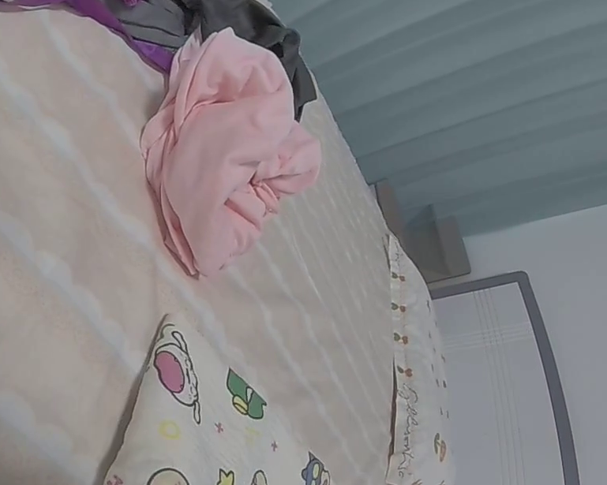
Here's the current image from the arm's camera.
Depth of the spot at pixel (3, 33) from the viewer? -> ~212 mm
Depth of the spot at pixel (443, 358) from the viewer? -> ~1328 mm
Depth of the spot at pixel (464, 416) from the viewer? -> ~1212 mm
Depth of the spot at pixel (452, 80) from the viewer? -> ~1494 mm
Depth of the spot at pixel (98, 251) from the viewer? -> ~228 mm
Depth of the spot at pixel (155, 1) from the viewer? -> ~360 mm
